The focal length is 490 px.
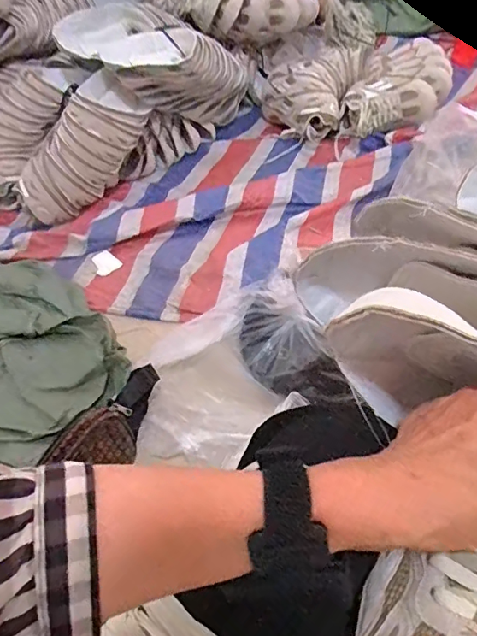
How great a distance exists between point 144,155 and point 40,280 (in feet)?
1.52

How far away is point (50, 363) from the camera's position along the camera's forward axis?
3.040ft

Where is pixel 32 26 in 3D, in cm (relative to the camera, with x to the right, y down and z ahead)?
(-59.1, -83.9, 141.5)

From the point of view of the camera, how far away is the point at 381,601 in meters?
0.27

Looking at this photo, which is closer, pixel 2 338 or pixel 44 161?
pixel 2 338

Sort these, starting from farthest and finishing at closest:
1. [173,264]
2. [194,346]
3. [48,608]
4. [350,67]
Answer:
[350,67]
[173,264]
[194,346]
[48,608]

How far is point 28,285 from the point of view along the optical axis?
109.9 centimetres

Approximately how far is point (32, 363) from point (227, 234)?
528 millimetres

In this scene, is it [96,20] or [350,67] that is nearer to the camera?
[96,20]

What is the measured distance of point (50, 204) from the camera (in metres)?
1.20

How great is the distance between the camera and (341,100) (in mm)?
1380

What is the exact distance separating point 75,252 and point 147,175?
0.31 m

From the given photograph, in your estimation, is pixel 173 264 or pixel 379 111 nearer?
pixel 173 264

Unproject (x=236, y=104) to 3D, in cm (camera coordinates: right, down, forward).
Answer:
(-0.6, -62.9, 145.3)

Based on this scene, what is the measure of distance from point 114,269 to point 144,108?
450mm

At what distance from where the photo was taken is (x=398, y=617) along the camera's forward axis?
254mm

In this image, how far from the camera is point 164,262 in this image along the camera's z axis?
1131 millimetres

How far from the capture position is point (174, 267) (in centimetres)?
113.2

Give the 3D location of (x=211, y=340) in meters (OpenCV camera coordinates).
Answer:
(-0.049, 0.041, 0.900)

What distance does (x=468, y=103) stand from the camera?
150.5 cm

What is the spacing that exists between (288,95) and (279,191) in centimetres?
31.6

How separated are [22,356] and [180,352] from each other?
316mm

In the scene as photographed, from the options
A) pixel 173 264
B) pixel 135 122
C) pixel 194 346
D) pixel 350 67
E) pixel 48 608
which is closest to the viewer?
pixel 48 608
